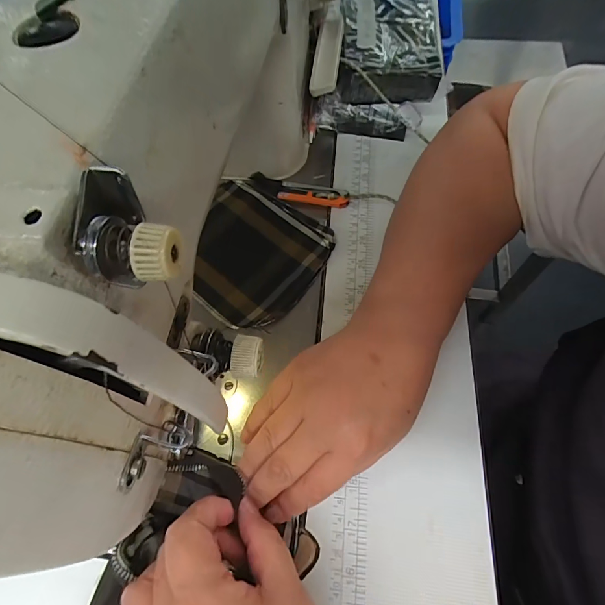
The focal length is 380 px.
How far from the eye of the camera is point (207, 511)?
0.202 metres

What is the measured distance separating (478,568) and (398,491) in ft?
0.203

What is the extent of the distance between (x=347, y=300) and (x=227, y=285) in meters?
0.105

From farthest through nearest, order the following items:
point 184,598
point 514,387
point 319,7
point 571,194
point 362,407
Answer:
1. point 514,387
2. point 319,7
3. point 571,194
4. point 362,407
5. point 184,598

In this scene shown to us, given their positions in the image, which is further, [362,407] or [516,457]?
[516,457]

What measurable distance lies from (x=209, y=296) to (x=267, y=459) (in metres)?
0.150

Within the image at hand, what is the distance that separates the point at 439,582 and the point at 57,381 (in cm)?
25.0

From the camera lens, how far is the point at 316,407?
222mm

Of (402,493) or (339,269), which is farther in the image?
(339,269)

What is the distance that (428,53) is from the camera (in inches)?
13.61

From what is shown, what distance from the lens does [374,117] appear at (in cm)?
39.2

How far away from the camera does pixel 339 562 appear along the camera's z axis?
239 mm

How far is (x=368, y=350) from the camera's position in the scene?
0.238 meters

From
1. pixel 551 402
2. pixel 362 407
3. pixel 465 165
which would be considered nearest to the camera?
pixel 362 407

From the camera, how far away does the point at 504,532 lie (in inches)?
14.19

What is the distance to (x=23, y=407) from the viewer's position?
0.087m

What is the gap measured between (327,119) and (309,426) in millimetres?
309

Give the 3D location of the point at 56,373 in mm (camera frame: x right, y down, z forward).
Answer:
(-62, 18, 95)

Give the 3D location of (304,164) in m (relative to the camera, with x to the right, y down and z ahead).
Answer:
(0.002, -0.141, 0.388)

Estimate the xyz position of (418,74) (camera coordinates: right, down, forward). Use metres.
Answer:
(0.107, -0.211, 0.350)

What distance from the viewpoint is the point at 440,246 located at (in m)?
0.261

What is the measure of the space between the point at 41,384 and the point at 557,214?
30.9 centimetres

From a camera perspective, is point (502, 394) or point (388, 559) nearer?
point (388, 559)
